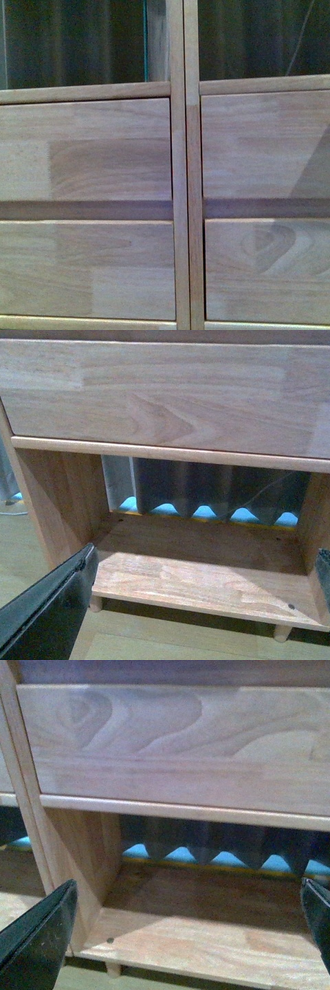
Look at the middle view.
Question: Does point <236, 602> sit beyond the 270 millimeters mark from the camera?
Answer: Yes

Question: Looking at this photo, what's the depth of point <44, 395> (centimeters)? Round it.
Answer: Roughly 39 centimeters

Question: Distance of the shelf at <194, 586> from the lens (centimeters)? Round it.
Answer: Roughly 60 centimeters

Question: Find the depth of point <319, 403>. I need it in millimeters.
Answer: Roughly 314 millimeters

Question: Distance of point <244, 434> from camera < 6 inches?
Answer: No

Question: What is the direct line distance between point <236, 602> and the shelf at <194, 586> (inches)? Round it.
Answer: Roughly 4 inches

